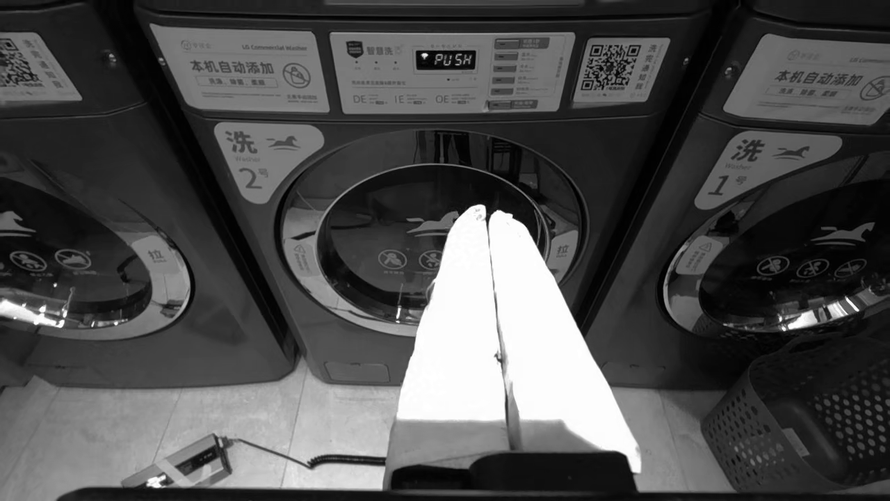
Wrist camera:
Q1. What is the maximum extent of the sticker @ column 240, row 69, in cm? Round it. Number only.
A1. 18

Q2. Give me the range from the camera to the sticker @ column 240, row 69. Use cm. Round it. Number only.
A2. 54

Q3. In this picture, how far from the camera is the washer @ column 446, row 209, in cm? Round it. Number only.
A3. 76

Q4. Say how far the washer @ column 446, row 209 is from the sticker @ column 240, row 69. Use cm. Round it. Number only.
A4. 36

